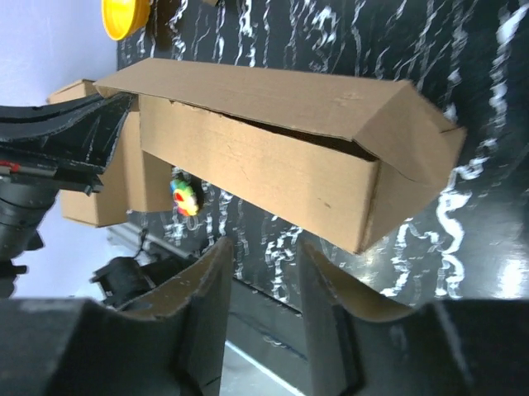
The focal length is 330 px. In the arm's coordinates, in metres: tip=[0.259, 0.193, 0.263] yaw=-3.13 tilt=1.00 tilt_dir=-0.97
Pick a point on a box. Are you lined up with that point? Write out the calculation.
Box: pixel (344, 156)
Spot straight below the gripper: (333, 225)
Gap right in the image ≈ 0.011 m
Gap up in the image ≈ 0.042 m
Image right, in the arm's axes = (cos(yaw), sin(yaw)) = (cos(-3.13), sin(-3.13)) = (-1.000, -0.012)
Image up, in the arm's axes = (-sin(yaw), cos(yaw)) = (0.012, -1.000)
Move = gap right × image right + gap up × image up = 0.011 × (-1.000, -0.012) + 0.042 × (0.012, -1.000) = (-0.010, -0.042) m
Target = tip + move = (0.259, 0.193) + (-0.010, -0.042) = (0.249, 0.151) m
Distance to move = √((-0.010)² + (-0.042)²) = 0.043 m
Lined up (within 0.02 m)? 0.043 ≥ 0.02, so no
